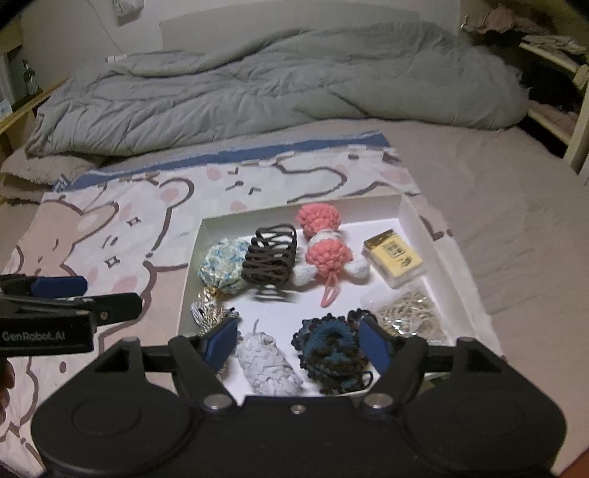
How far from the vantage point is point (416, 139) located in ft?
2.065

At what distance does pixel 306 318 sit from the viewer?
0.321m

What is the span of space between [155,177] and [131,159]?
0.238 meters

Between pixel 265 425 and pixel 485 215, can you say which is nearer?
pixel 265 425

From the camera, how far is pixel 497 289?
1.112 ft

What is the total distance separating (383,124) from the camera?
68.3cm

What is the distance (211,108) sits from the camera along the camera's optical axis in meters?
0.646

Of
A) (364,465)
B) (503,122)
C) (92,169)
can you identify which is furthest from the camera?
(503,122)

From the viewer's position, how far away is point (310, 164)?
0.539 m

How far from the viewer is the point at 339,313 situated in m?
0.323

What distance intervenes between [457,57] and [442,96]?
10.78 inches

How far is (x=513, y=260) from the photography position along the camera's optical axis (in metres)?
0.369

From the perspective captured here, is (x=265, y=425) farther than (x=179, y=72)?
No

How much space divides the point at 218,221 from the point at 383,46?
0.907 m

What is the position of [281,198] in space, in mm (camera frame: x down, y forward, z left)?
(-103, 476, 35)

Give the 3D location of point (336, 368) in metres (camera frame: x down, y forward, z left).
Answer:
(0.101, 0.232, -0.032)

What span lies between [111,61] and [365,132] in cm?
106.2

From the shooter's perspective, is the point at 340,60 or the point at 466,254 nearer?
the point at 466,254

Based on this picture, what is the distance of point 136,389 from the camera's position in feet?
0.173

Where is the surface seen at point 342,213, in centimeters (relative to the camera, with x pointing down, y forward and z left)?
(-6.6, 41.7, -6.5)

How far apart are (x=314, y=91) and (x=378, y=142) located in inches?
9.83

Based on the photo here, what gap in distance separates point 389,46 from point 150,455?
3.728 ft

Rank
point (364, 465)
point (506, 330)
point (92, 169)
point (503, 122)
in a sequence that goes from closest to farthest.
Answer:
point (364, 465) < point (506, 330) < point (92, 169) < point (503, 122)
